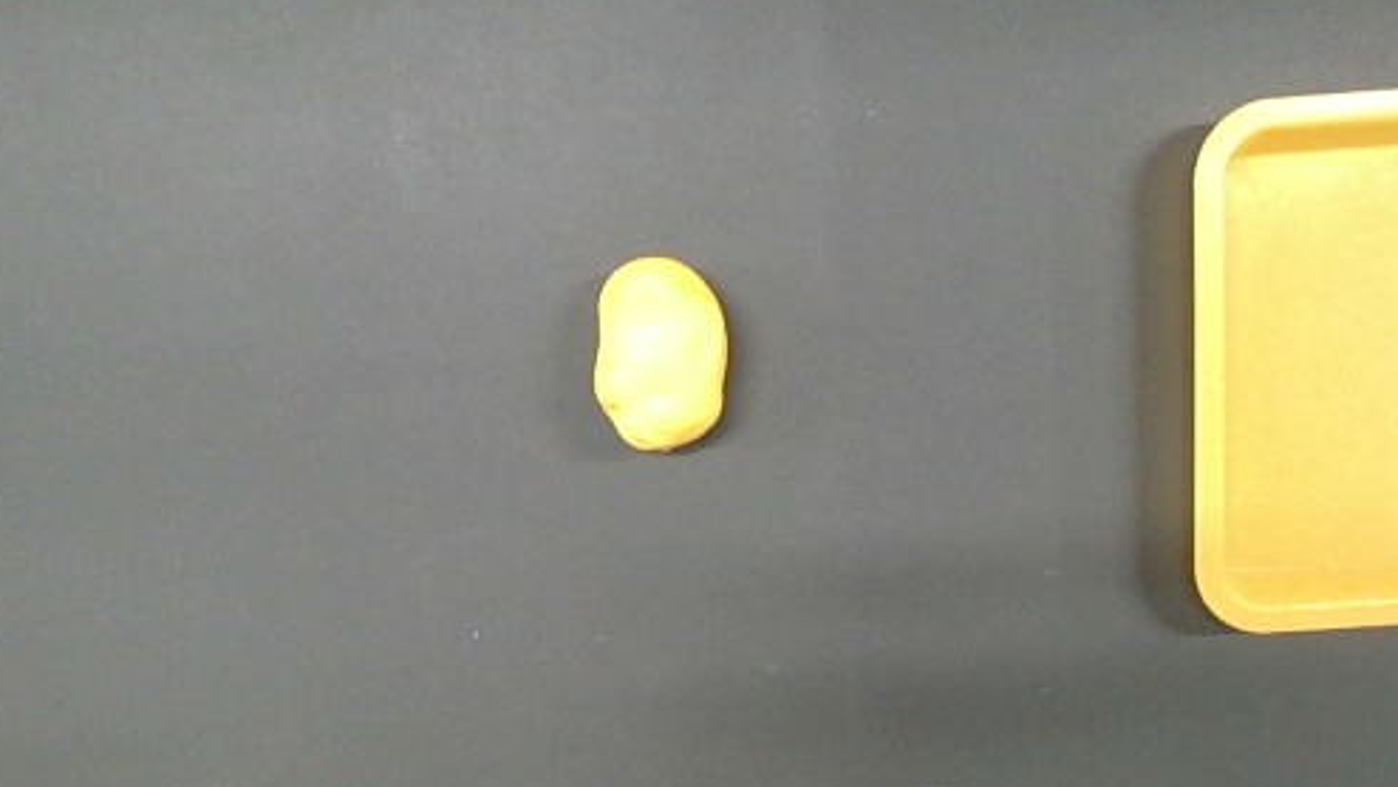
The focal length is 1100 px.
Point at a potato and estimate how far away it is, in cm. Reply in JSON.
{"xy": [663, 332], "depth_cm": 52.3}
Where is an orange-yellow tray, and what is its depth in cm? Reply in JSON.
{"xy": [1379, 233], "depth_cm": 55.0}
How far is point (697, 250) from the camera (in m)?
0.56
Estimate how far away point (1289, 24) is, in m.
0.54
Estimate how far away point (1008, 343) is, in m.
0.56
